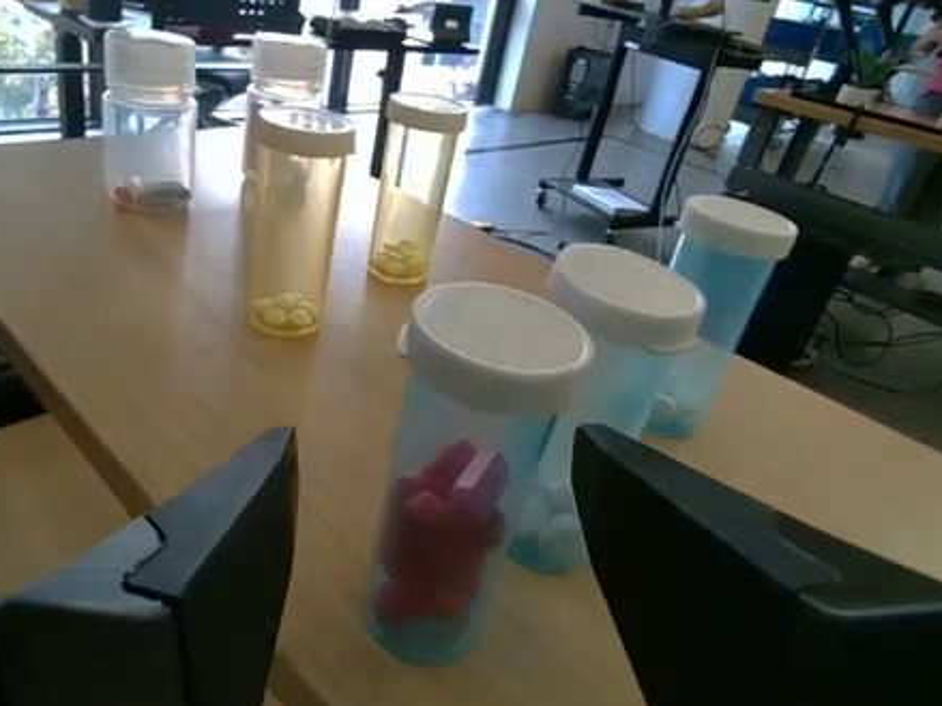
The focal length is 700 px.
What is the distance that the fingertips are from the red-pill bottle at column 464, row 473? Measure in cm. approx 1.2 cm
